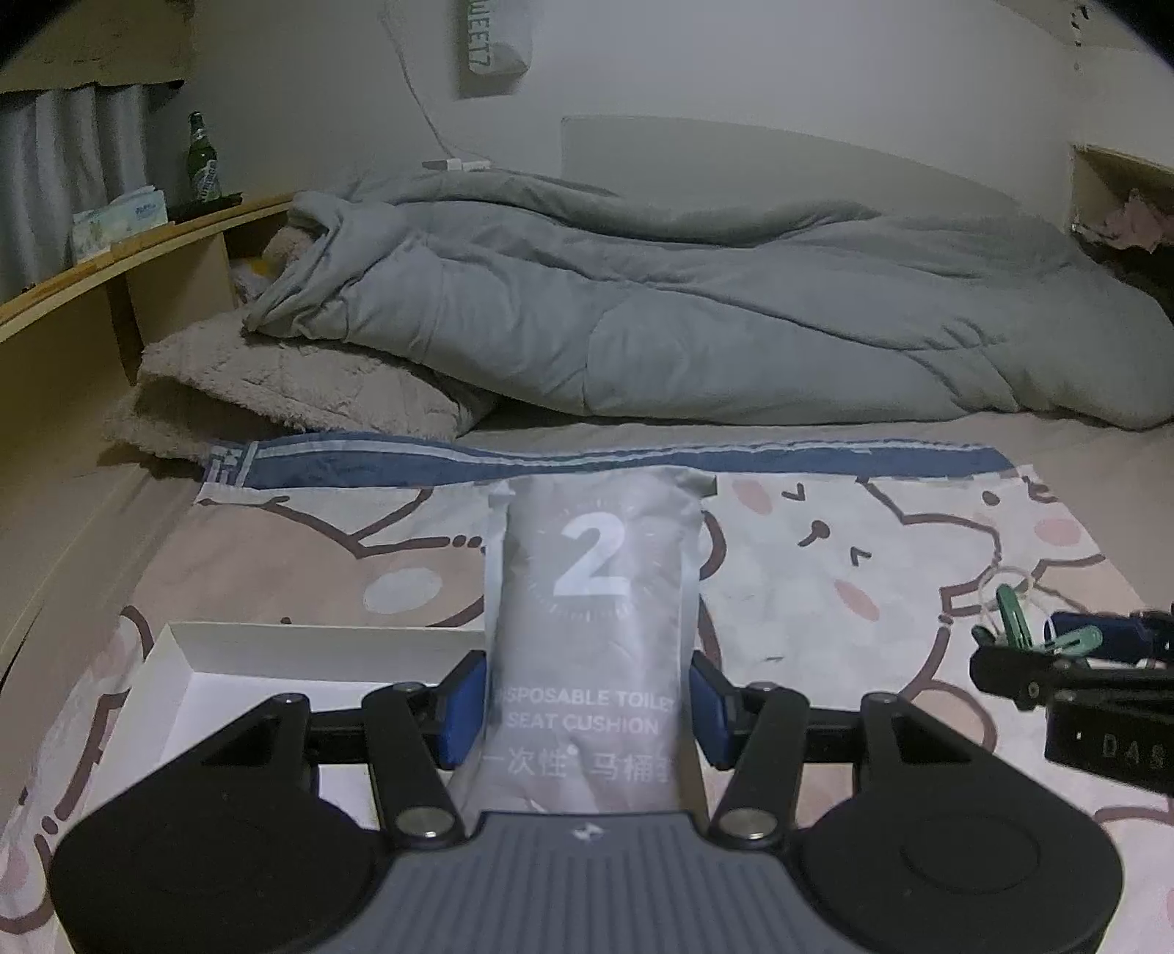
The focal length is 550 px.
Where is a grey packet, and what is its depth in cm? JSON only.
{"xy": [593, 561], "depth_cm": 15.2}
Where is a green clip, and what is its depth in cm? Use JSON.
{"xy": [1017, 630], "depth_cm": 16.6}
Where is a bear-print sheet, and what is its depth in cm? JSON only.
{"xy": [837, 588], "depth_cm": 41.7}
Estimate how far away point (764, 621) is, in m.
0.393
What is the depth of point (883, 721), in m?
0.084
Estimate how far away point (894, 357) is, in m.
0.646
